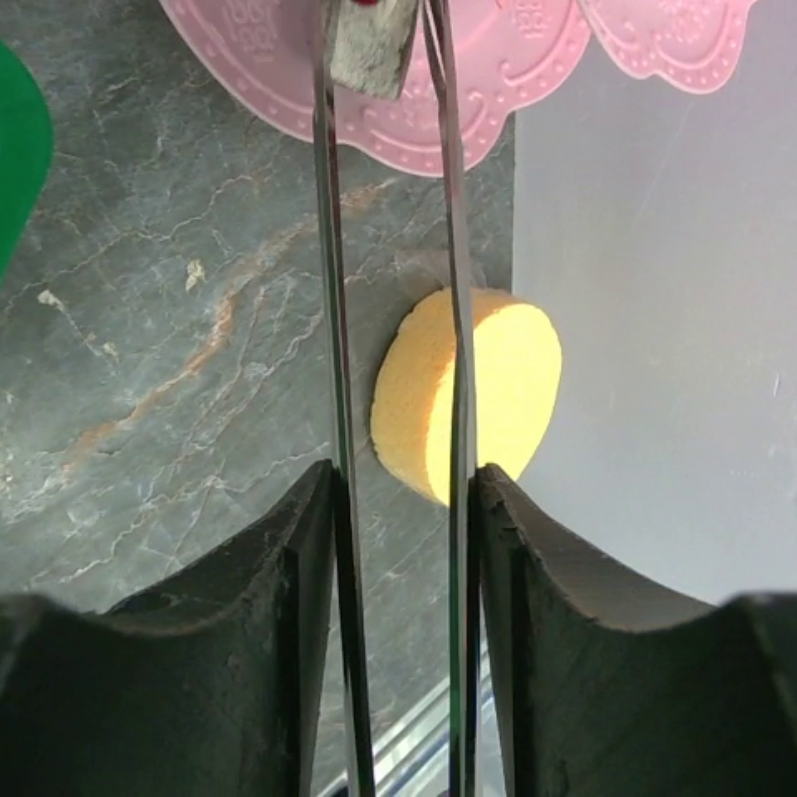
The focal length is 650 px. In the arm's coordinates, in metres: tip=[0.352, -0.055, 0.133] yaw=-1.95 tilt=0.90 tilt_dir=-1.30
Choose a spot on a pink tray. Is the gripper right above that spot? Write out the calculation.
Pink tray: at (518, 48)
Going straight down, the gripper lands at: (159, 358)
Offset right in the picture ≈ 0.175 m
Offset up in the picture ≈ 0.107 m
Picture right, in the arm's axes = (cos(yaw), sin(yaw)) = (cos(-1.95), sin(-1.95)) = (-0.370, -0.929)
Picture up, in the arm's axes = (-sin(yaw), cos(yaw)) = (0.929, -0.370)
Move = offset right × picture right + offset up × picture up = 0.175 × (-0.370, -0.929) + 0.107 × (0.929, -0.370) = (0.035, -0.202) m
Target = tip + move = (0.352, -0.055) + (0.035, -0.202) = (0.387, -0.257) m
Distance to move = √(0.035² + (-0.202)²) = 0.205 m
Lined up (within 0.02 m)? 0.205 ≥ 0.02, so no
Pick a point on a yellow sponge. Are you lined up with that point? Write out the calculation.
Yellow sponge: at (518, 347)
Going straight down, the gripper lands at: (159, 358)
Offset right in the picture ≈ 0.161 m
Offset up in the picture ≈ -0.025 m
Picture right, in the arm's axes = (cos(yaw), sin(yaw)) = (cos(-1.95), sin(-1.95)) = (-0.370, -0.929)
Picture up, in the arm's axes = (-sin(yaw), cos(yaw)) = (0.929, -0.370)
Move = offset right × picture right + offset up × picture up = 0.161 × (-0.370, -0.929) + (-0.025) × (0.929, -0.370) = (-0.083, -0.140) m
Target = tip + move = (0.352, -0.055) + (-0.083, -0.140) = (0.269, -0.195) m
Distance to move = √((-0.083)² + (-0.140)²) = 0.163 m
Lined up (within 0.02 m)? 0.163 ≥ 0.02, so no
